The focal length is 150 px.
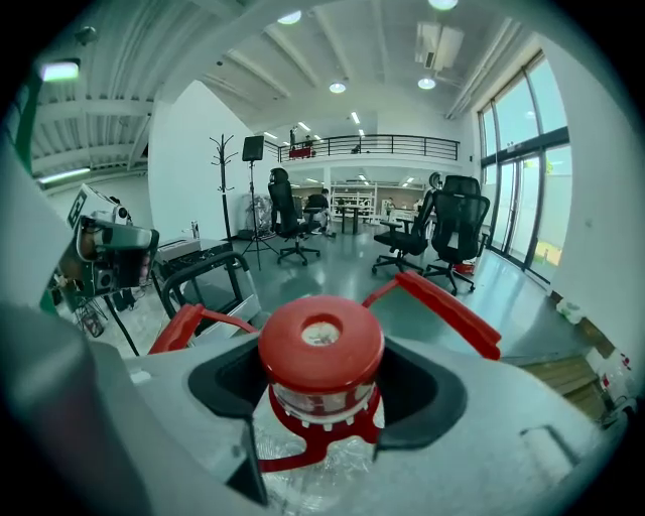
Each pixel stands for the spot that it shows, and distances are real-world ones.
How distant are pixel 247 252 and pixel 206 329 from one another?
71.36 inches

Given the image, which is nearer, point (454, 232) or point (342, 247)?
point (454, 232)

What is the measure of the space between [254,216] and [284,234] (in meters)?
0.56

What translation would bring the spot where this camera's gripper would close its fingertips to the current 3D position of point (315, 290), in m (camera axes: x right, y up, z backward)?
(-0.082, -0.243, -1.347)

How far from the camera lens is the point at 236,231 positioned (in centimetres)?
332.1

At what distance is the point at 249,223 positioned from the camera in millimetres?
3193

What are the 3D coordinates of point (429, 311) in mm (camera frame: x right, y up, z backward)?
(880, -436, -1100)

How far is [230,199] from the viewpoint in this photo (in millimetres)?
3000

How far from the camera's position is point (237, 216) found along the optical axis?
327.4cm

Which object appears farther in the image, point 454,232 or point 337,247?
point 337,247

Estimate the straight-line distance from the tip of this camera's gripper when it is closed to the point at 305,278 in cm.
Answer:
159.0

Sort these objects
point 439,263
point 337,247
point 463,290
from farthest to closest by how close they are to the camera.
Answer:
point 337,247 → point 439,263 → point 463,290

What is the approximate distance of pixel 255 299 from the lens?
0.94m

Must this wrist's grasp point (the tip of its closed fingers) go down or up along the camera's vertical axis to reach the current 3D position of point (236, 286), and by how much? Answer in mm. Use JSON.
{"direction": "down", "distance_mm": 165}

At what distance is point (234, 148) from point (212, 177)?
3.203ft

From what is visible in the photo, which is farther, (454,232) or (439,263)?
(439,263)

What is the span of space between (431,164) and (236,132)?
19.865ft

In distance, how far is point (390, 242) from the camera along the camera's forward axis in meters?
1.61

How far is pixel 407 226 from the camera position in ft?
6.04

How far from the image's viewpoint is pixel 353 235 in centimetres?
377.7

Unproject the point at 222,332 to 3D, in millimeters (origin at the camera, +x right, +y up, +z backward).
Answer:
(-558, -390, -689)

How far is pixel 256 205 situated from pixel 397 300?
3.17 m

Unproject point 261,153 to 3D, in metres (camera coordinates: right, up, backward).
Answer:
(-0.826, 1.386, -1.659)

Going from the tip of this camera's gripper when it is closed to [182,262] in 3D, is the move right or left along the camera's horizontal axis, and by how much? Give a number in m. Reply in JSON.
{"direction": "left", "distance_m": 0.838}

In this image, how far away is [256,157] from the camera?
1.65 metres

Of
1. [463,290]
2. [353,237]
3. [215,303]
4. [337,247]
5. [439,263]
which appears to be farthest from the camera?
[353,237]

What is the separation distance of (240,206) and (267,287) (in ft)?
9.26
